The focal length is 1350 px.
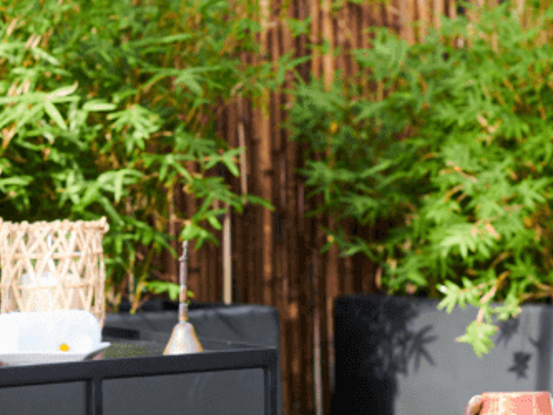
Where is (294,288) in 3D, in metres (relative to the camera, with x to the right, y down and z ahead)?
(0.06, 0.25, 4.23)

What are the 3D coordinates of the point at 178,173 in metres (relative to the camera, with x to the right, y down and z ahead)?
(-0.26, -0.09, 3.53)

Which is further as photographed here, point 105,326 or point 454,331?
point 454,331

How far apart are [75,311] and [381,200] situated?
1.68 meters

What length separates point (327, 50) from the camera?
4122mm

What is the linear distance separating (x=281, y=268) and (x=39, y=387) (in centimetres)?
190

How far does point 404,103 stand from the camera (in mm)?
3911

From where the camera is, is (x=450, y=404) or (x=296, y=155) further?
(x=296, y=155)

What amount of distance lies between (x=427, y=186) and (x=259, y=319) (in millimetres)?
842

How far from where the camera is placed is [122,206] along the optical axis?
3398 millimetres

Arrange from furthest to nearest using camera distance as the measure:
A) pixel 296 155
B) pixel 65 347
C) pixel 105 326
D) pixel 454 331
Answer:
pixel 296 155 → pixel 454 331 → pixel 105 326 → pixel 65 347

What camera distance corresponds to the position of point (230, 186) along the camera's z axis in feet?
13.4

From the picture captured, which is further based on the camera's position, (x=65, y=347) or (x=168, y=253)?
(x=168, y=253)

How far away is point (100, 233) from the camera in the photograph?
262 centimetres

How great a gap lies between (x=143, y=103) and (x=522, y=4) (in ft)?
3.86

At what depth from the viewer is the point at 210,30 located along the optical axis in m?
3.66

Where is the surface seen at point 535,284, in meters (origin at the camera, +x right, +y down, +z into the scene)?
(0.69, 0.20, 3.58)

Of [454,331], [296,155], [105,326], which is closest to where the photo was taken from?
[105,326]

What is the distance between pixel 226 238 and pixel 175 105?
26.0 inches

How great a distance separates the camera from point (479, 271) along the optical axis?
3639mm

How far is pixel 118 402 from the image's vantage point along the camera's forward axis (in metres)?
2.36

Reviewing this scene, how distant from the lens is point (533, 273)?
3521 millimetres

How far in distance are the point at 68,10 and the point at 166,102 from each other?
0.39 m
